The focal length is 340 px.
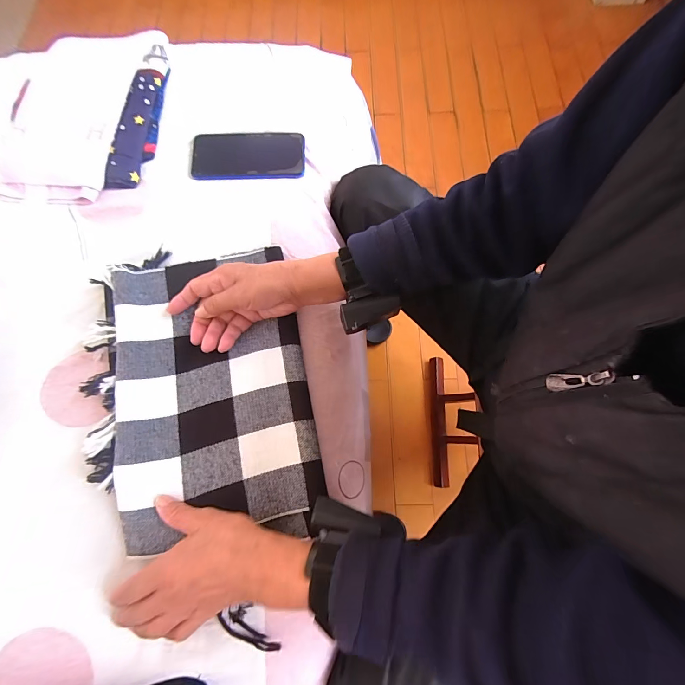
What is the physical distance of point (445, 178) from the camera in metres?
1.07

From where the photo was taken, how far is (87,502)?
1.234 ft

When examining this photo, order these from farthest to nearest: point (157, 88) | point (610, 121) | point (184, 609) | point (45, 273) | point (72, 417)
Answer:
1. point (157, 88)
2. point (45, 273)
3. point (72, 417)
4. point (184, 609)
5. point (610, 121)

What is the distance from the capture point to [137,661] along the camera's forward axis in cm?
33.5

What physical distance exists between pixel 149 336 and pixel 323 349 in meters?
0.21

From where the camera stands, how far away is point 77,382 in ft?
1.37

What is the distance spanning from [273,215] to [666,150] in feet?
1.36

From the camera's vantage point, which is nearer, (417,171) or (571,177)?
(571,177)

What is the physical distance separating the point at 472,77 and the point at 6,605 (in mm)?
1862

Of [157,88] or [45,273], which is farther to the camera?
[157,88]

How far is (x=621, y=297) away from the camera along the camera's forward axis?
0.20m

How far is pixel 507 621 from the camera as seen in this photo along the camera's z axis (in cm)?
23.0

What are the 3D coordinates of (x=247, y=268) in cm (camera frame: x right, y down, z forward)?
(-10.8, -8.4, 38.9)

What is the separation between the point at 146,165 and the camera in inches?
19.98

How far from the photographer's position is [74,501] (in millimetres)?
377

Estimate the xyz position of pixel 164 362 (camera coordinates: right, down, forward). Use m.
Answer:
(-0.211, 0.024, 0.403)

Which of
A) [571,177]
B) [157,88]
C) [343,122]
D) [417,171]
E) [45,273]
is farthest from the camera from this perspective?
[417,171]

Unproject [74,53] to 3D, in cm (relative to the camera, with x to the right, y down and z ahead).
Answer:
(-45.0, -48.5, 57.4)

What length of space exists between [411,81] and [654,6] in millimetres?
821

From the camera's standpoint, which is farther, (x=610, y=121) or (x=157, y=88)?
(x=157, y=88)

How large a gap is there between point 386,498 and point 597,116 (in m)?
0.78

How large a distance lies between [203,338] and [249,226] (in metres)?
0.18

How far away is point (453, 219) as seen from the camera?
325 mm
